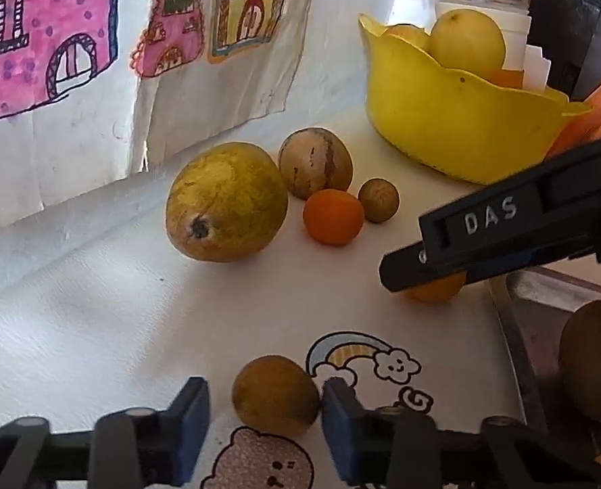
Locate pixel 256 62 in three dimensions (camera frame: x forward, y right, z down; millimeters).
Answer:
(296, -26, -113)

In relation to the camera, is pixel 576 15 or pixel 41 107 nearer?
pixel 41 107

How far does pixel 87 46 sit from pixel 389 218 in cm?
21.3

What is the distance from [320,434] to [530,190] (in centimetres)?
11.0

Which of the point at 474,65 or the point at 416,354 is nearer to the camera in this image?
the point at 416,354

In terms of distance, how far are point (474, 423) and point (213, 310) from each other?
0.123 metres

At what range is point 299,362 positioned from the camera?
0.201 metres

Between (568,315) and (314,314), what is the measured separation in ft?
0.567

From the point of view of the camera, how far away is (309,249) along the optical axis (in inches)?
10.77

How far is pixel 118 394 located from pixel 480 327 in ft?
0.605

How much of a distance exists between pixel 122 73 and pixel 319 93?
0.261 meters

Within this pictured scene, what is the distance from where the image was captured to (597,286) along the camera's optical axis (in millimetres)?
297

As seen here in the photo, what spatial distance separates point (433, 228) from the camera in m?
0.176

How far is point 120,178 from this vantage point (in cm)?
21.5

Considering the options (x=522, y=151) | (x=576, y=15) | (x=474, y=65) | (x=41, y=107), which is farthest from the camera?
(x=576, y=15)

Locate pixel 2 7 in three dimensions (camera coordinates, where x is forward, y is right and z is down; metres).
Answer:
(0.130, -0.096, -0.080)

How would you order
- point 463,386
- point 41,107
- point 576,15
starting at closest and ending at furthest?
point 41,107
point 463,386
point 576,15

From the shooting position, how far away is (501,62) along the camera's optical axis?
13.03 inches

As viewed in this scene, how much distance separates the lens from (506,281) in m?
0.273

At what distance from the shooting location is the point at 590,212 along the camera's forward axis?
0.131 meters

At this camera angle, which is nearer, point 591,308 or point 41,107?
point 41,107

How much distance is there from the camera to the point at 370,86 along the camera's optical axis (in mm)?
429

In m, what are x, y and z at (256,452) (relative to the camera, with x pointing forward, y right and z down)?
(0.159, -0.014, 0.070)
